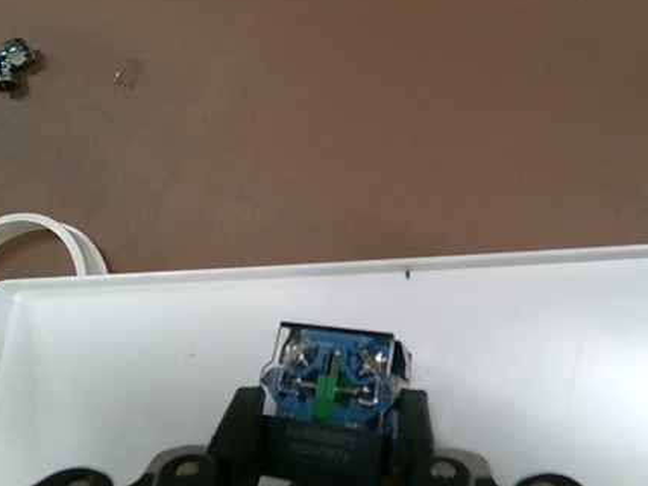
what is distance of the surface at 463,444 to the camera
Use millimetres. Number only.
169

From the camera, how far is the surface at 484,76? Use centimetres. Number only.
41.4

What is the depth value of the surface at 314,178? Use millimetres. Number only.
439

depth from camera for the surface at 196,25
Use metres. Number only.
0.514

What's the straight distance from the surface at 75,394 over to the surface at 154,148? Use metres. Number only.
0.310

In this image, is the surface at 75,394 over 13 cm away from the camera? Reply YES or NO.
YES

